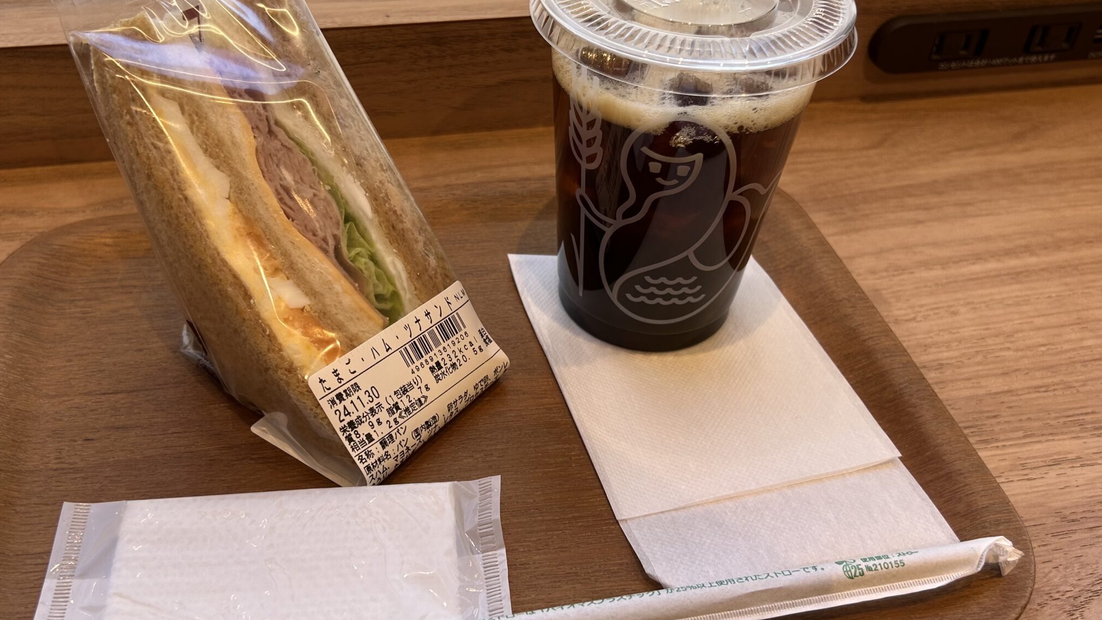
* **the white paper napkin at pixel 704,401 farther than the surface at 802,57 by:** 5 centimeters
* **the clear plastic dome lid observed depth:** 30 centimeters
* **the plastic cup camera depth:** 30 centimeters
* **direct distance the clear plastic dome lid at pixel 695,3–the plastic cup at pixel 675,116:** 4 centimeters
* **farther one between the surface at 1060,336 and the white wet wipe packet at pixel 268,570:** the surface at 1060,336
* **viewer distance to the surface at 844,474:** 31 centimeters
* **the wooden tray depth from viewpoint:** 32 centimeters
